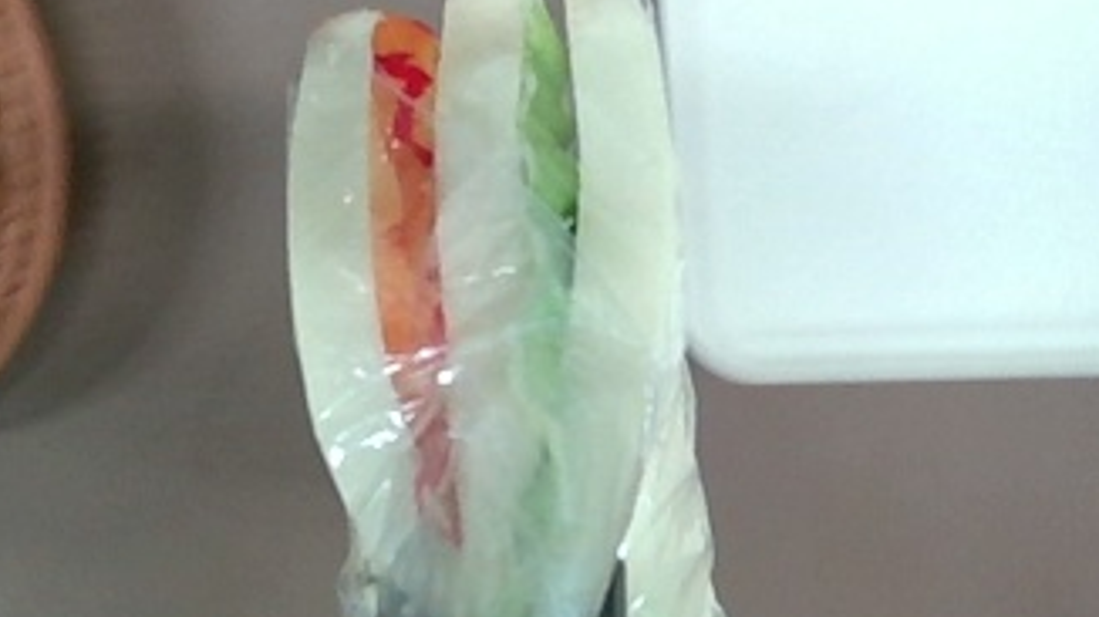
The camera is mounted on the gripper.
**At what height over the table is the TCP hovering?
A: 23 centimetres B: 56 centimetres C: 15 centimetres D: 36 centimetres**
D

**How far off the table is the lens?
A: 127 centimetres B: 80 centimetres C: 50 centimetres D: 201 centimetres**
C

